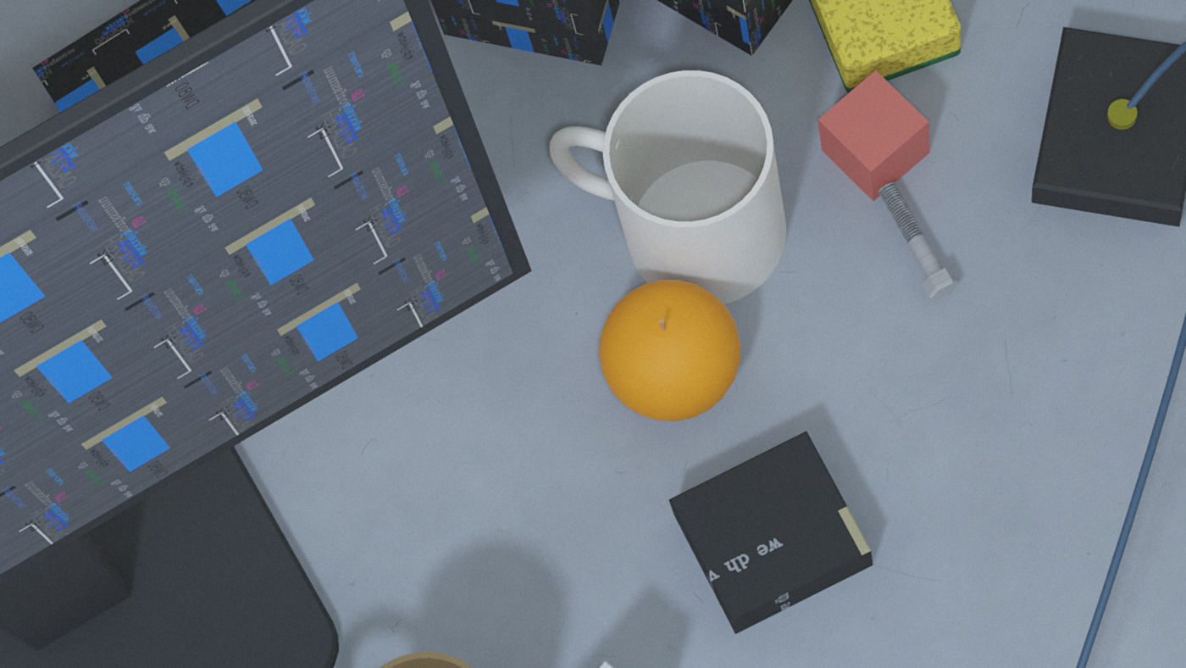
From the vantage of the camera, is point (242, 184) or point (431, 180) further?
point (431, 180)

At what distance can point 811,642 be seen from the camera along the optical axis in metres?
1.500

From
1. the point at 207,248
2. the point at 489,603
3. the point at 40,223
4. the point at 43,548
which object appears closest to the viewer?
the point at 40,223

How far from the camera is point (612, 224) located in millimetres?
1589

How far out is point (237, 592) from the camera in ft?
5.032

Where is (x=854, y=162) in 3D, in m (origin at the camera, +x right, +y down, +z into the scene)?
(0.135, -0.089, 1.552)

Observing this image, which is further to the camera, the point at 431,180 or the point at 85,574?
the point at 85,574

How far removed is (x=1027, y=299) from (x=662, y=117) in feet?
0.691

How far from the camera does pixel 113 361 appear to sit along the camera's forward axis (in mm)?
1280

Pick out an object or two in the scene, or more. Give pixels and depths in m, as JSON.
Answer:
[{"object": "mug", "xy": [689, 175], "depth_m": 1.589}, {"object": "box", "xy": [771, 532], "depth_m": 1.491}]

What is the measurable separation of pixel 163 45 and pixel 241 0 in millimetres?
48

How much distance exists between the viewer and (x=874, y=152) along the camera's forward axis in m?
1.541

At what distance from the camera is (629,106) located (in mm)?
1493

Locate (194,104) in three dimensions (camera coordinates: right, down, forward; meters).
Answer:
(-0.150, -0.086, 1.134)

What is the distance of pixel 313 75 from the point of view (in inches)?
45.78

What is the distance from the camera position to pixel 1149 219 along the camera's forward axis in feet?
5.077

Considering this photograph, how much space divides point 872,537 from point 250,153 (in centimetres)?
46.1

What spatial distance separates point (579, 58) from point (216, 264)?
411 mm
